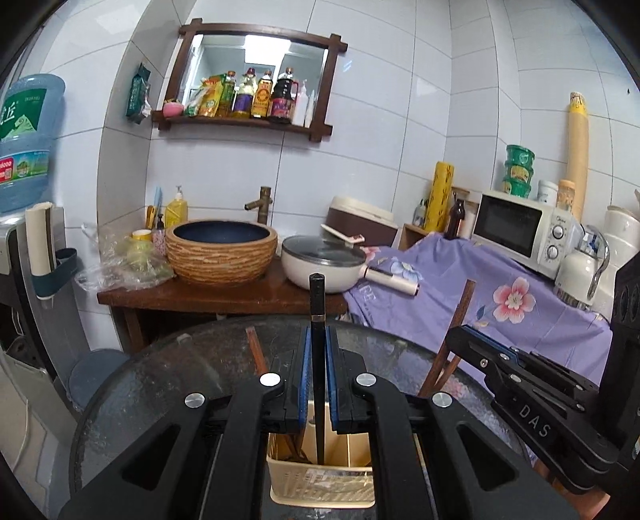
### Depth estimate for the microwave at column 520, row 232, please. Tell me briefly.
About 69.4 cm from the camera.

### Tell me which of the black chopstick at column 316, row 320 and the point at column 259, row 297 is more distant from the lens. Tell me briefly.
My answer is the point at column 259, row 297.

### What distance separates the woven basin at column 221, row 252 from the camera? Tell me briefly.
It's 62.2 cm away.

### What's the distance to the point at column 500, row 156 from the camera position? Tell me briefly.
Roughly 84.0 cm from the viewpoint.

